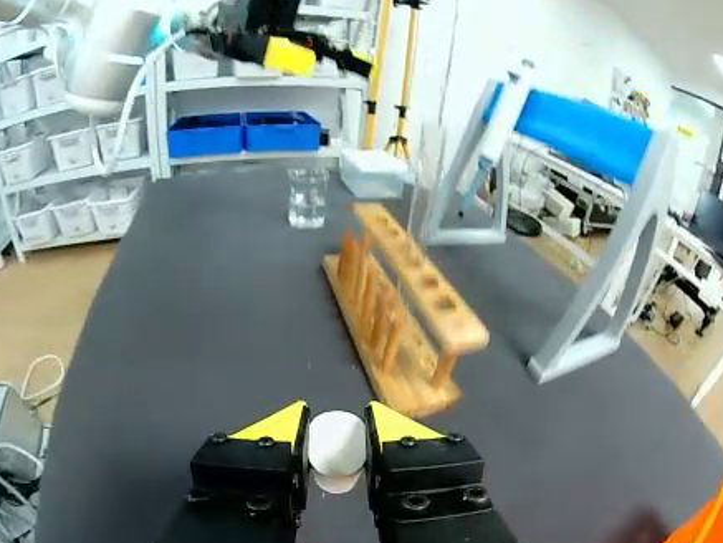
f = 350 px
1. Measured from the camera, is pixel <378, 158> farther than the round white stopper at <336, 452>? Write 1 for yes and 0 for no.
1
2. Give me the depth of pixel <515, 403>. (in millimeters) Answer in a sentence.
The estimated depth of pixel <515, 403> from the camera is 294 millimeters.
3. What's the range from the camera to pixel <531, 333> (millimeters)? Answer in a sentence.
In camera coordinates, pixel <531, 333> has a depth of 382 millimeters.
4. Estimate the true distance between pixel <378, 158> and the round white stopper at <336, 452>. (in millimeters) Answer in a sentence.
Measured in 3D, the distance from pixel <378, 158> to the round white stopper at <336, 452> is 694 millimeters.
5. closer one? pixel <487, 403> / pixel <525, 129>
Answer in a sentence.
For pixel <487, 403> versus pixel <525, 129>, closer to the camera is pixel <487, 403>.
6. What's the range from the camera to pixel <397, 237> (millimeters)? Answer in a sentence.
The camera sees pixel <397, 237> at a depth of 358 millimeters.
